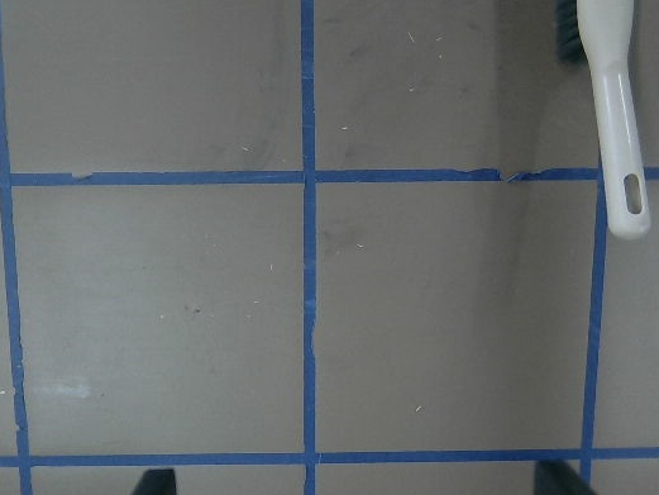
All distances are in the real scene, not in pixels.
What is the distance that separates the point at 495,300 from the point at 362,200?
13.7 cm

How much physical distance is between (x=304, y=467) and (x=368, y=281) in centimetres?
16.9

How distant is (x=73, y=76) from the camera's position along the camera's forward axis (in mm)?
454

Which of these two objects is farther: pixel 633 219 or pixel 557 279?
pixel 557 279

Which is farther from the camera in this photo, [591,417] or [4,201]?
[591,417]

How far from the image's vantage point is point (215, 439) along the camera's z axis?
489mm

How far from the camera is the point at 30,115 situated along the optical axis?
0.456 metres

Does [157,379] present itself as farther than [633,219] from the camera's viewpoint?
Yes

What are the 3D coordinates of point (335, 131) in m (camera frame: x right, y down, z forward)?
(0.005, -0.092, 0.467)

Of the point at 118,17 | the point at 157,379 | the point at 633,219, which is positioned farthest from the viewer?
the point at 157,379

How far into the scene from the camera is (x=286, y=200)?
47.1 centimetres

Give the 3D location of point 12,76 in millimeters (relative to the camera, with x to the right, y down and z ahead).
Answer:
(-247, -133, 452)

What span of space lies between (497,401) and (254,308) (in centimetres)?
21.9

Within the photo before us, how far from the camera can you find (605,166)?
413mm

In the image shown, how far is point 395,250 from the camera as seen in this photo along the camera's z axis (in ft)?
1.573

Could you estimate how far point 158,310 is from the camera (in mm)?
476

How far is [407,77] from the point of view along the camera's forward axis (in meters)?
0.466

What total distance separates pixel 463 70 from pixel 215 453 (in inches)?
14.69

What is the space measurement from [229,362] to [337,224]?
5.70 inches

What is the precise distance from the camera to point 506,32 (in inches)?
18.33

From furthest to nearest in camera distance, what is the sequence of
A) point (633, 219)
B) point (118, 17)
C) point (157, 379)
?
point (157, 379)
point (118, 17)
point (633, 219)

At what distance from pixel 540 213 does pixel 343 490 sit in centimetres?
28.5

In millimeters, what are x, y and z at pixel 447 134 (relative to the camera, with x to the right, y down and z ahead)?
(93, -89, 472)
